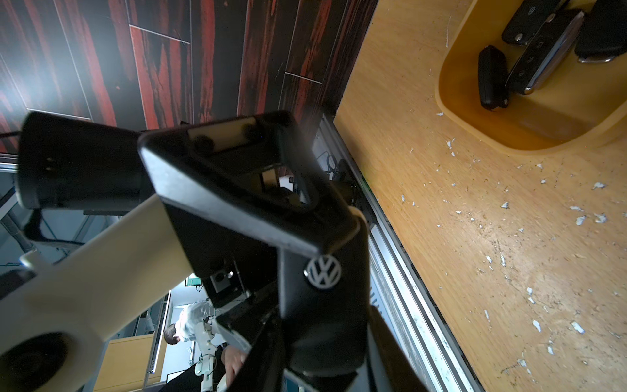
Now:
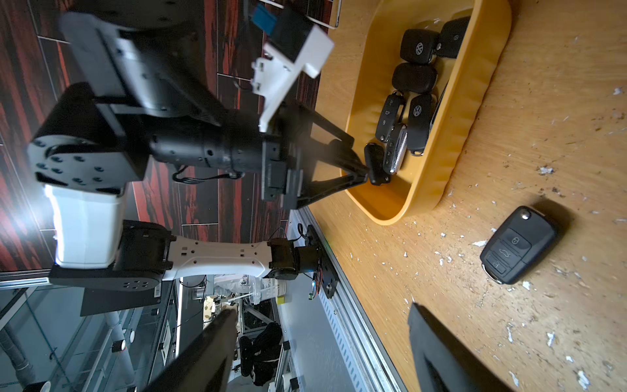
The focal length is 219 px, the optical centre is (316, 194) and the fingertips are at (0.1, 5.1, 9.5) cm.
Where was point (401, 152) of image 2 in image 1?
[552, 59]
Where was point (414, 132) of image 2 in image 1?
[601, 22]
